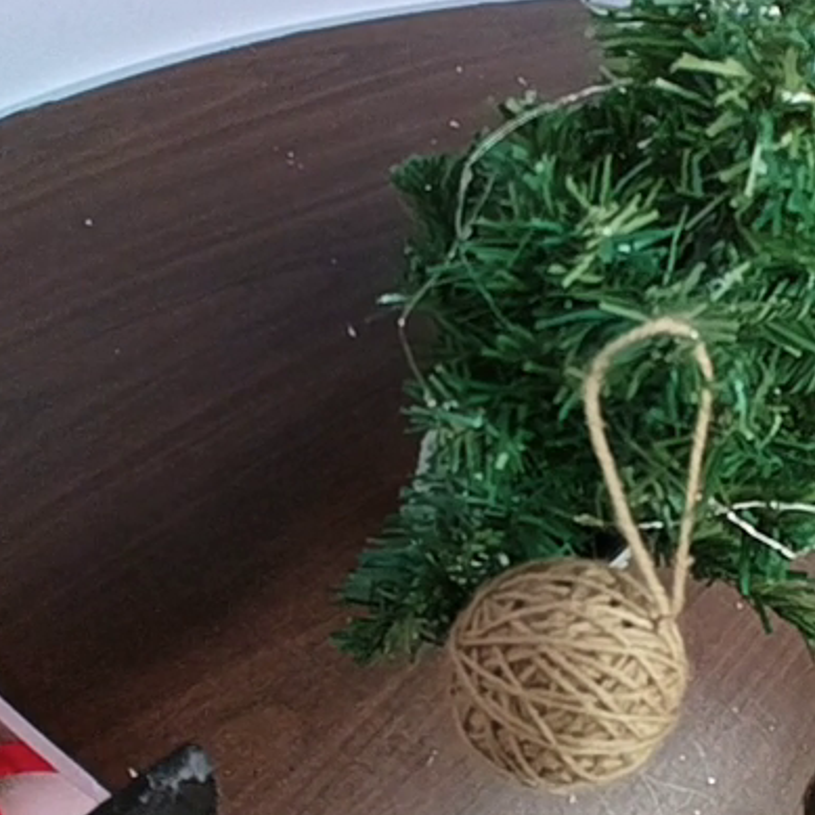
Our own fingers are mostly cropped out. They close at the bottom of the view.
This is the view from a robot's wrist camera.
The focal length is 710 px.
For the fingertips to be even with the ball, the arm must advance 39 millimeters.
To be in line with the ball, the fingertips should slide 11 millimeters to the right.
